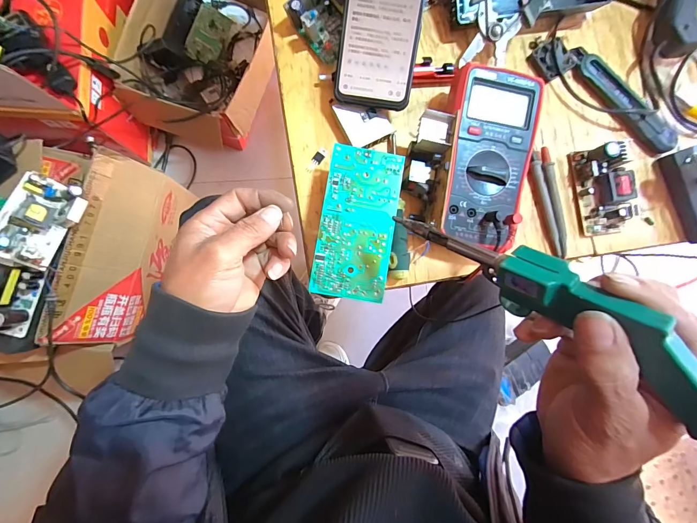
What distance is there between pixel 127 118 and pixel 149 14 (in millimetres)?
225

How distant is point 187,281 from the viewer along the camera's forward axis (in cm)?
23.7

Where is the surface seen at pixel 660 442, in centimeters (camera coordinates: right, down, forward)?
(17.0, 9.9, 18.9)

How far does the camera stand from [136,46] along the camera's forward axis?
0.73m

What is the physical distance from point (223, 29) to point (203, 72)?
119 millimetres

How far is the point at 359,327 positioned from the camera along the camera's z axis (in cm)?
89.6

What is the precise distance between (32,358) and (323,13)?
686 millimetres

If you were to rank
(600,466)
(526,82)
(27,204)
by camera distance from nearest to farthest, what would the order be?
(600,466), (526,82), (27,204)

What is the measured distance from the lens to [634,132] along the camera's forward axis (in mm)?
406

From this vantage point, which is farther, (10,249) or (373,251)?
(10,249)

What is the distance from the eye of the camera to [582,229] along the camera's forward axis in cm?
40.0

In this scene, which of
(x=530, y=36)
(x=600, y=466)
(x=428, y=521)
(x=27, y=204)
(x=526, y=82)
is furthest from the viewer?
(x=27, y=204)

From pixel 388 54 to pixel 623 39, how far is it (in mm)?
309

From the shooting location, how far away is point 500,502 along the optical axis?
34.9cm

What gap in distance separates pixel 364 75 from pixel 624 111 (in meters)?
0.30

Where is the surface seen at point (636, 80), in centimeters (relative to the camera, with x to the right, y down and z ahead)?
(34.4, -21.7, 41.4)

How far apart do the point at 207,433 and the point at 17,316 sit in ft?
1.42

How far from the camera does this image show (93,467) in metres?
0.22

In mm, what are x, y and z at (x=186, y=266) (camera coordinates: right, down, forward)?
(-113, 3, 242)

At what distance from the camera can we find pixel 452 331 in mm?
596

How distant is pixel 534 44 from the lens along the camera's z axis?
0.40 m

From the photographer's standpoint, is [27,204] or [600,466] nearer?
[600,466]

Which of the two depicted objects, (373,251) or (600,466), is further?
(373,251)
